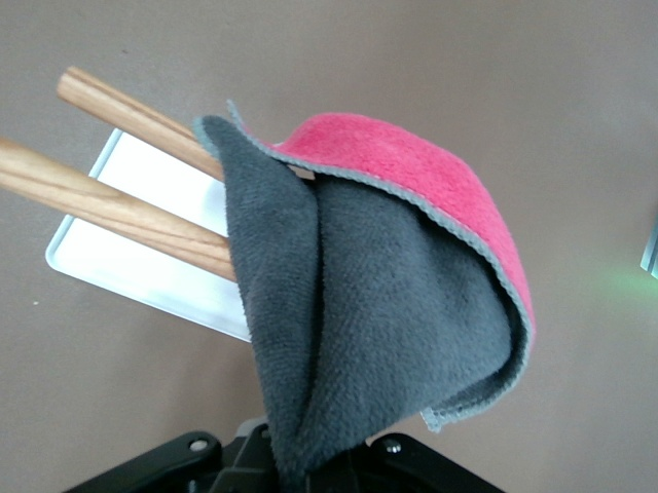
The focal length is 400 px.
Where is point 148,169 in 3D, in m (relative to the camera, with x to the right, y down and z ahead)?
(-0.117, -0.052, 0.252)

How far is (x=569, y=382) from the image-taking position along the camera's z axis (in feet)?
1.266

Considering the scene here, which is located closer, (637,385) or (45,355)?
(45,355)

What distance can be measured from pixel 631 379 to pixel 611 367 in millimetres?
36

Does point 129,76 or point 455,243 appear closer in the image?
point 455,243

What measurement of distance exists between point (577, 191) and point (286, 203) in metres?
0.391

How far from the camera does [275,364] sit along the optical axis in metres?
0.105

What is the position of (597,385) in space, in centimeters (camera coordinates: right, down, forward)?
(27.0, 13.7, 40.2)

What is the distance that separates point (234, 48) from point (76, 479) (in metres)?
0.294

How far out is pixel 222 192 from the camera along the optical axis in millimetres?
268

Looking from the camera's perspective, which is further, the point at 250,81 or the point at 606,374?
the point at 606,374

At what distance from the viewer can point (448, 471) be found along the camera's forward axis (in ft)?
0.321

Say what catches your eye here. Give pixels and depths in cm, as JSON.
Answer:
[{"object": "towel", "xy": [381, 299], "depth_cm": 10.7}]

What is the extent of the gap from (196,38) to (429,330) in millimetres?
265

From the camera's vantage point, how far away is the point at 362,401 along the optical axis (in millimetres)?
97

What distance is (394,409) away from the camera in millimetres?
98

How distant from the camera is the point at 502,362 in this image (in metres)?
0.118

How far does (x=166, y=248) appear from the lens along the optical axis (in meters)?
0.136
